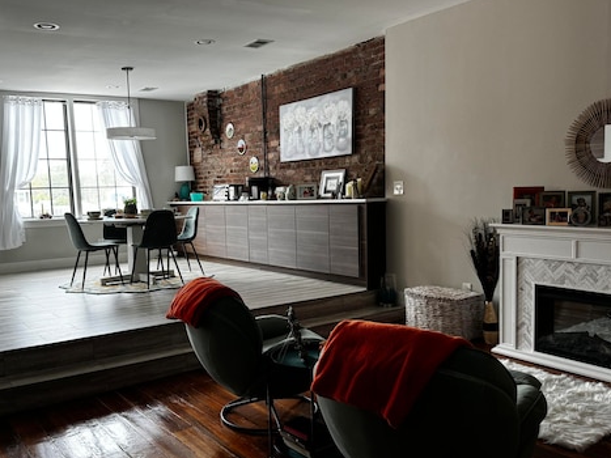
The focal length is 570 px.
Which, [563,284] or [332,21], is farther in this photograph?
[332,21]

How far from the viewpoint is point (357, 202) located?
586 cm

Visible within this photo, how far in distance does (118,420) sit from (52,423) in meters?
0.40

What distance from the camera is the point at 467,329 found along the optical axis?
4.96m

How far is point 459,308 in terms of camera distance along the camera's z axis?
490cm

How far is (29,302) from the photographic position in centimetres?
554

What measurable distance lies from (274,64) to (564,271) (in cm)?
449

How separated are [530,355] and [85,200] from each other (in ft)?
22.4

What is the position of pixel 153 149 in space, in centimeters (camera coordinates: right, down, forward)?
(-247, -128, 925)

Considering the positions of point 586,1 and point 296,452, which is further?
point 586,1

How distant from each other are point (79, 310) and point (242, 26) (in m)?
3.05

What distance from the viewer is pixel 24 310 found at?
16.9 ft

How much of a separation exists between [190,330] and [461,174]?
10.3 feet

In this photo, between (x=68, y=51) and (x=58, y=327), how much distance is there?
3162 mm

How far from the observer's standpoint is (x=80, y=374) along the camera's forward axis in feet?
12.6

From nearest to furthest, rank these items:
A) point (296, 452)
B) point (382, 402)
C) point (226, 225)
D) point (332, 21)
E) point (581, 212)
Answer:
point (382, 402)
point (296, 452)
point (581, 212)
point (332, 21)
point (226, 225)

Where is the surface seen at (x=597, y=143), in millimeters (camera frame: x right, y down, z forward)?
(2099, -613, 4241)

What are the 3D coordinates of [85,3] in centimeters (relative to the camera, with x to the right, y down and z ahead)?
(-175, -179, 456)

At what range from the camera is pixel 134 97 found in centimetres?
904

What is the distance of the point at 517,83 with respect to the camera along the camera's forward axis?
4.75 metres

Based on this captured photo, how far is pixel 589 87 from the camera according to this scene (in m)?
4.28

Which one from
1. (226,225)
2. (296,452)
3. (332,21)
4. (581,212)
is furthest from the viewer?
(226,225)

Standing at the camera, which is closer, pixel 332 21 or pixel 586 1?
pixel 586 1
